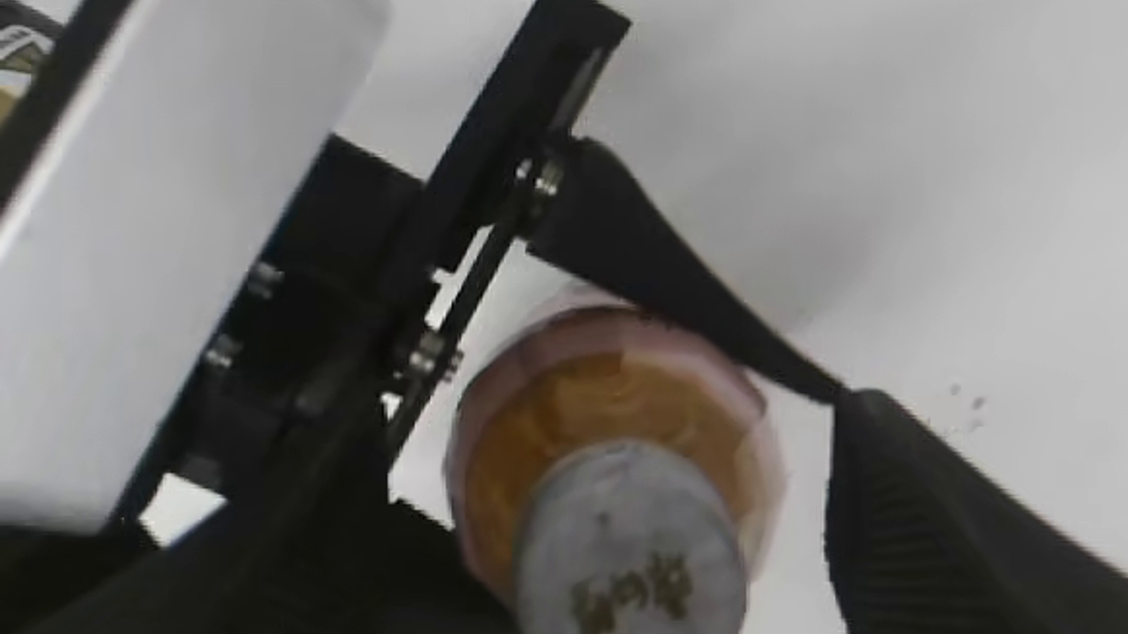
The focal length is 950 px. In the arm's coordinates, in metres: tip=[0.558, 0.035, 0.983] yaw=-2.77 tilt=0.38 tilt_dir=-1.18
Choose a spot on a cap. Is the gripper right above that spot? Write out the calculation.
Cap: at (634, 596)
Spot straight below the gripper: (615, 467)
Offset right in the image ≈ 0.003 m
Offset up in the image ≈ -0.015 m
Image right, in the arm's axes = (cos(yaw), sin(yaw)) = (cos(-2.77), sin(-2.77)) = (-0.932, -0.363)
Image up, in the arm's axes = (-sin(yaw), cos(yaw)) = (0.363, -0.932)
Move = offset right × image right + offset up × image up = 0.003 × (-0.932, -0.363) + (-0.015) × (0.363, -0.932) = (-0.008, 0.013) m
New position = tip + move = (0.558, 0.035) + (-0.008, 0.013) = (0.550, 0.048) m
Length of the move = √((-0.008)² + 0.013²) = 0.015 m
Lined up (within 0.02 m)? 0.015 < 0.02, so yes
